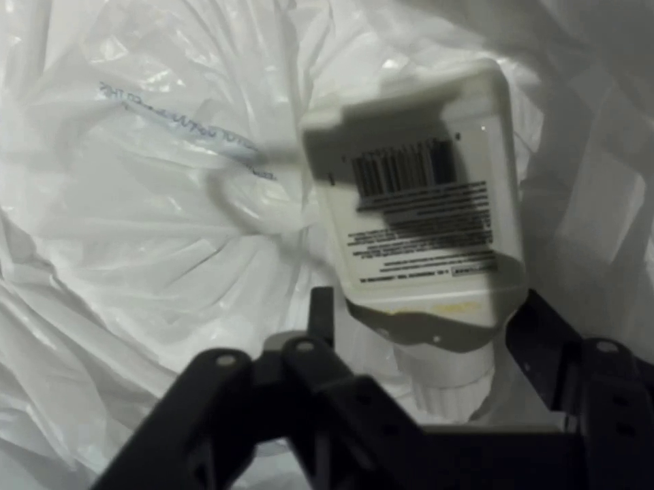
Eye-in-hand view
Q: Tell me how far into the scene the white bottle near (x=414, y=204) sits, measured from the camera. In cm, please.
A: About 13.1 cm
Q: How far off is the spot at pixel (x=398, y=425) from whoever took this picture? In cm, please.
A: About 8.8 cm
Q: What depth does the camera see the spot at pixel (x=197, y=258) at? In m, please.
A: About 0.199 m
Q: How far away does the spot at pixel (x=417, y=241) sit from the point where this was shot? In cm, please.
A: About 13.7 cm
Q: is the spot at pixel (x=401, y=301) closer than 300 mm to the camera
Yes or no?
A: Yes
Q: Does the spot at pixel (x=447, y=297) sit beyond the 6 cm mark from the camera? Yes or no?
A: Yes
